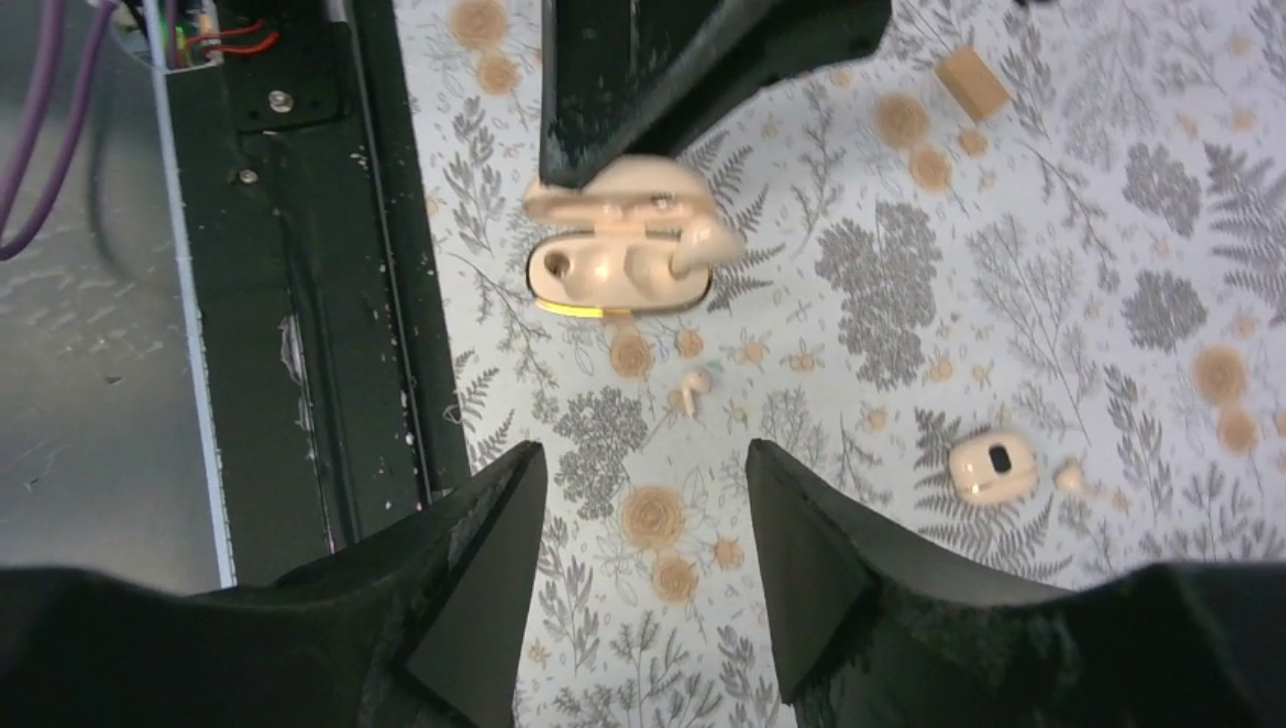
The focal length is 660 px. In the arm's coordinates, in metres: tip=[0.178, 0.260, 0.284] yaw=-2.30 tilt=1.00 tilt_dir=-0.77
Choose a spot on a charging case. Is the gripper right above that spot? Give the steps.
Charging case: pixel (622, 252)
Spot straight below the gripper: (627, 451)
Gap right in the picture ≈ -0.005 m
Gap up in the picture ≈ 0.056 m
Picture right, in the arm's axes = (cos(yaw), sin(yaw)) = (cos(-2.30), sin(-2.30)) = (-0.666, -0.746)
Picture up, in the arm's axes = (-sin(yaw), cos(yaw)) = (0.746, -0.666)
Move = gap right × picture right + gap up × picture up = -0.005 × (-0.666, -0.746) + 0.056 × (0.746, -0.666) = (0.045, -0.034) m
New position = tip + move = (0.178, 0.260) + (0.045, -0.034) = (0.223, 0.226) m
Length of the move = √(0.045² + (-0.034)²) = 0.056 m
Lined up (within 0.02 m)? 0.056 ≥ 0.02, so no
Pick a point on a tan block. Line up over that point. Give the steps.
Tan block: pixel (971, 79)
Spot straight below the gripper: (627, 451)
Gap right in the picture ≈ 0.244 m
Gap up in the picture ≈ 0.261 m
Picture right, in the arm's axes = (cos(yaw), sin(yaw)) = (cos(-2.30), sin(-2.30)) = (-0.666, -0.746)
Picture up, in the arm's axes = (-sin(yaw), cos(yaw)) = (0.746, -0.666)
Move = gap right × picture right + gap up × picture up = 0.244 × (-0.666, -0.746) + 0.261 × (0.746, -0.666) = (0.032, -0.356) m
New position = tip + move = (0.178, 0.260) + (0.032, -0.356) = (0.210, -0.096) m
Length of the move = √(0.032² + (-0.356)²) = 0.357 m
Lined up to begin with (within 0.02 m)? 0.357 ≥ 0.02, so no
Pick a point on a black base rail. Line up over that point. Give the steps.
Black base rail: pixel (304, 304)
Spot straight below the gripper: (627, 451)
Gap right in the picture ≈ -0.211 m
Gap up in the picture ≈ 0.096 m
Picture right, in the arm's axes = (cos(yaw), sin(yaw)) = (cos(-2.30), sin(-2.30)) = (-0.666, -0.746)
Picture up, in the arm's axes = (-sin(yaw), cos(yaw)) = (0.746, -0.666)
Move = gap right × picture right + gap up × picture up = -0.211 × (-0.666, -0.746) + 0.096 × (0.746, -0.666) = (0.212, 0.093) m
New position = tip + move = (0.178, 0.260) + (0.212, 0.093) = (0.390, 0.353) m
Length of the move = √(0.212² + 0.093²) = 0.232 m
Lined up to begin with (within 0.02 m)? 0.232 ≥ 0.02, so no
